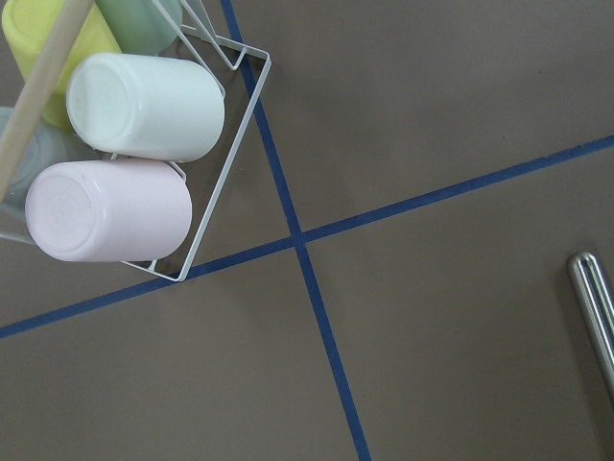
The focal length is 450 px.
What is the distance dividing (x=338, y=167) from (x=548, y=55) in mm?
220

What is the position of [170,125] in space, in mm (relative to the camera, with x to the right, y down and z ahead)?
(-88, -69, 287)

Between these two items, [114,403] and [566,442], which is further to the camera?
[114,403]

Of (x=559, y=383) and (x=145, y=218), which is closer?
(x=145, y=218)

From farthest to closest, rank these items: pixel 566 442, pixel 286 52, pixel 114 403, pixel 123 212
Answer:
pixel 286 52, pixel 114 403, pixel 566 442, pixel 123 212

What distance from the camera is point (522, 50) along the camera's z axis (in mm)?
412

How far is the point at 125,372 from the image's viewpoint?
1.314 feet

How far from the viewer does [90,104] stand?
270 millimetres

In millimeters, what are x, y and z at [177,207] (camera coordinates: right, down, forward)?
(-90, -17, 308)

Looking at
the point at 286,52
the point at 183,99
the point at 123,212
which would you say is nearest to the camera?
the point at 123,212

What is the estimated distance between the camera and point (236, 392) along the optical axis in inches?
15.40

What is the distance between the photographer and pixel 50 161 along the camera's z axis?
0.903ft

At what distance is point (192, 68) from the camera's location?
0.314 m

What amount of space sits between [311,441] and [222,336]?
11.8 cm

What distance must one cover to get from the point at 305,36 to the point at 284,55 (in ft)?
0.091

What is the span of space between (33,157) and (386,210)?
0.896ft

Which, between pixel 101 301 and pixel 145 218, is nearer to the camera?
pixel 145 218

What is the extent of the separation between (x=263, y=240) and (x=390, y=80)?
191 millimetres

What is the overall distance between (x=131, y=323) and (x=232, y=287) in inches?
3.85

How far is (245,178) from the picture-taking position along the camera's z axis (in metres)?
0.416

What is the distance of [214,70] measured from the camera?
43.2 cm

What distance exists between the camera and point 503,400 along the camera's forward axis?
374 millimetres

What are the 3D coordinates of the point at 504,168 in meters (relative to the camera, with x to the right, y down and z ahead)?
(0.176, -0.058, 0.399)
